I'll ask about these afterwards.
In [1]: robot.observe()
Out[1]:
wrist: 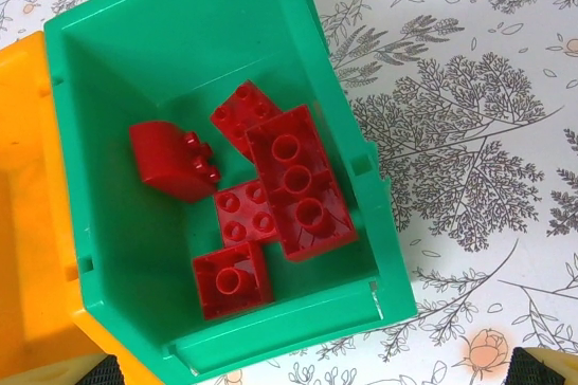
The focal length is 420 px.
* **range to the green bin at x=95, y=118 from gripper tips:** 163mm
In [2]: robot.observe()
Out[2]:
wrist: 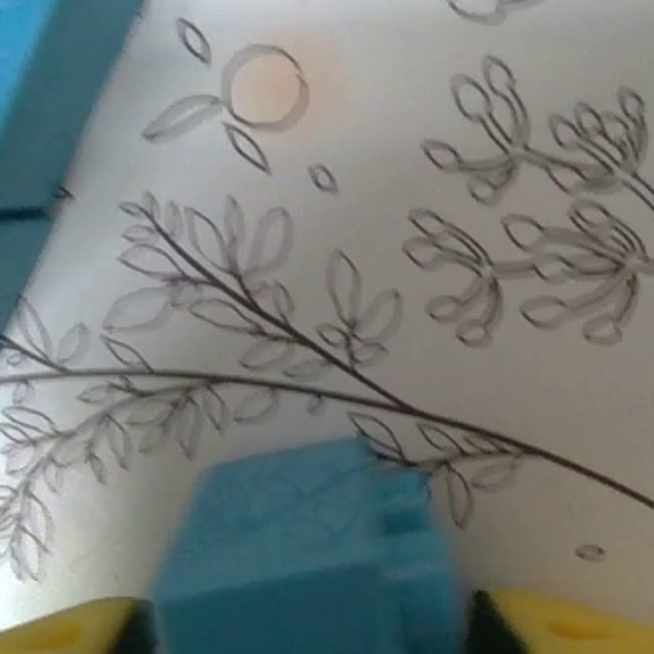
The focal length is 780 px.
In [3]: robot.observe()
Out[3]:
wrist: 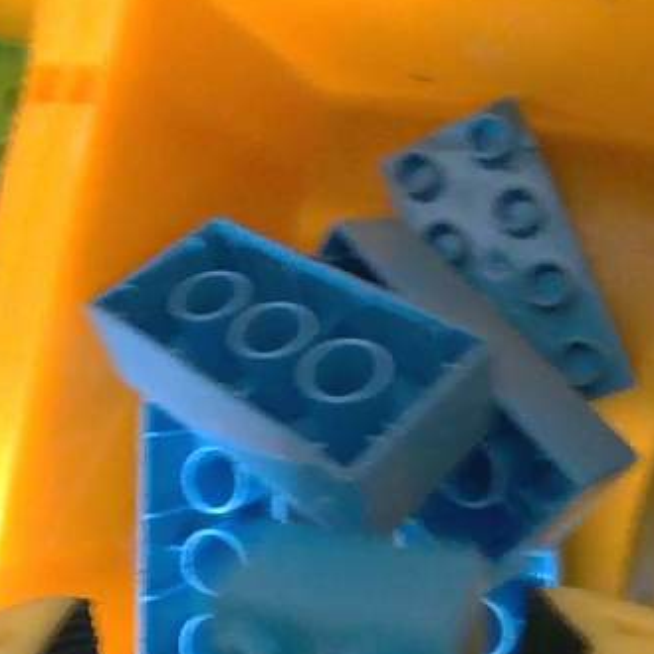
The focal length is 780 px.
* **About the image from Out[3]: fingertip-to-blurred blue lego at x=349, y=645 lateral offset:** right by 4mm
